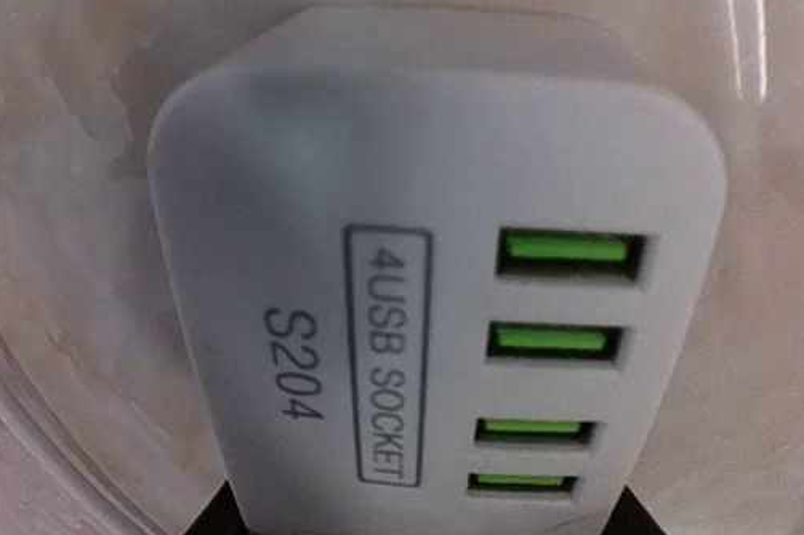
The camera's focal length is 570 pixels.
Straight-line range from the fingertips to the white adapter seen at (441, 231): 6.7 cm.
